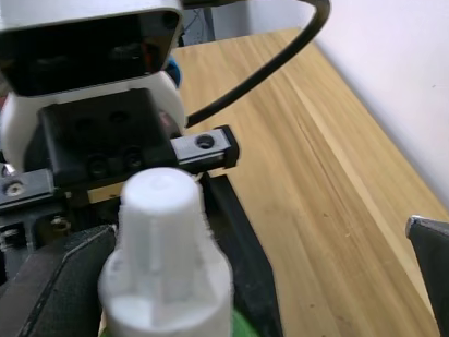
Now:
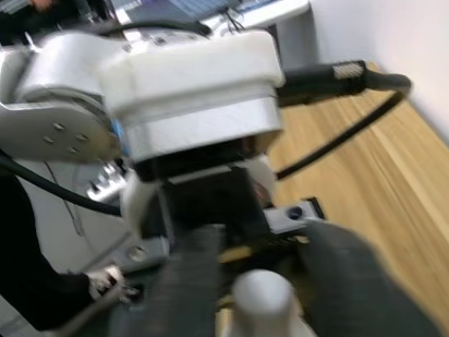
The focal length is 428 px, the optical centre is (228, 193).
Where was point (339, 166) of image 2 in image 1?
[262, 130]
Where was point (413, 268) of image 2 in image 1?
[332, 233]
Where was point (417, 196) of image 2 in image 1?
[339, 162]
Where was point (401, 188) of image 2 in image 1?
[323, 153]
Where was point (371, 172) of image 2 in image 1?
[294, 137]
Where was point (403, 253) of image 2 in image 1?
[323, 218]
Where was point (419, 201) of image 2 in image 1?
[340, 166]
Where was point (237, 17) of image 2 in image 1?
out of view
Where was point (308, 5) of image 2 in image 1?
out of view
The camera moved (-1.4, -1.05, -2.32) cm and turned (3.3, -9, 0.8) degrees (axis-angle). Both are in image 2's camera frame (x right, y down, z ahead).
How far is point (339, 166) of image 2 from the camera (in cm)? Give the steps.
In image 1: (262, 130)
Lens distortion: small
With the camera's turn undone = (262, 130) rotated by (-3.3, 9, -0.8) degrees = (330, 153)
Disparity in y = 153 - 166 = -13 px
Pixels from centre = 153 - 193 = -40 px
Depth = (focal length * move down - pixels from centre * move ahead) / disparity = (428 * (-1.05) - (-40) * (-2.32)) / (-13) = (-449.4 - 92.8) / (-13) = -542.2 / (-13) = 41.7 cm
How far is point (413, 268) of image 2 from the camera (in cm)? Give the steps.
In image 1: (332, 233)
Lens distortion: small
With the camera's turn undone = (332, 233) rotated by (-3.3, 9, -0.8) degrees = (409, 259)
Disparity in y = 259 - 268 = -9 px, too small to triangulate
Depth by eye: about 30.5 cm
